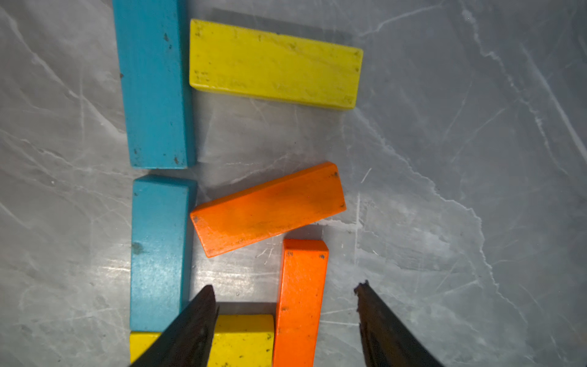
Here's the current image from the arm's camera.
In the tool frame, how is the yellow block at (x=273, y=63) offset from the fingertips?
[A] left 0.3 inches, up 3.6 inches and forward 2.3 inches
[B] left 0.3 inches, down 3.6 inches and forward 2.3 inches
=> [A]
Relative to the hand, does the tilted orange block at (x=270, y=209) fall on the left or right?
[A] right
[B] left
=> [B]
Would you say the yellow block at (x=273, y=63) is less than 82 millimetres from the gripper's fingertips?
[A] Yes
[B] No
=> [B]
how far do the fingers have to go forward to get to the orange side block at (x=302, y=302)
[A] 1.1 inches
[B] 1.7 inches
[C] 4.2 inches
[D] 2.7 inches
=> [A]
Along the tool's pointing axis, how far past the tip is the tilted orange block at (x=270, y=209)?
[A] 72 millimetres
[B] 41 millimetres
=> [B]
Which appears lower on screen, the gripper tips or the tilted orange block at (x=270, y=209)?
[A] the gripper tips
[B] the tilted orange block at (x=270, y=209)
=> [A]
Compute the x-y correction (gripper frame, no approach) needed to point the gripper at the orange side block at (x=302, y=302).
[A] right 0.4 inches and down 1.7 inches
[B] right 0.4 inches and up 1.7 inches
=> [A]
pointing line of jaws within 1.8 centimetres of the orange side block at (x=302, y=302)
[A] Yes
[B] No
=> [B]
